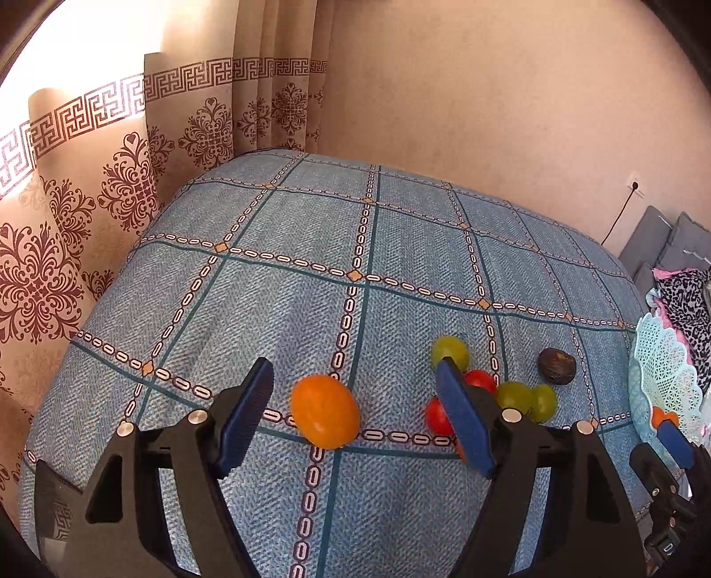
Question: Is it the case that the blue checked bedspread at column 356, row 249 lies farther from the camera than pixel column 542, row 153? Write 1 for yes and 0 for no.
Answer: 0

Question: Given pixel column 279, row 178 and pixel column 142, row 375, return the one closer to the camera. Use a full sentence.
Answer: Of pixel column 279, row 178 and pixel column 142, row 375, nearest the camera position is pixel column 142, row 375.

Question: How far away from the viewer does pixel column 280, row 228 sit? A rough figure will do. Use a full sentence.
Answer: The estimated depth of pixel column 280, row 228 from the camera is 10 inches.

Question: Is the distance from the camera to pixel column 262, row 438 smaller than the distance from the camera to pixel column 501, row 105? Write 1 for yes and 0 for no.
Answer: 1

Question: Pixel column 461, row 158 closer than 30 inches to the lens? Write 1 for yes and 0 for no.
Answer: 0

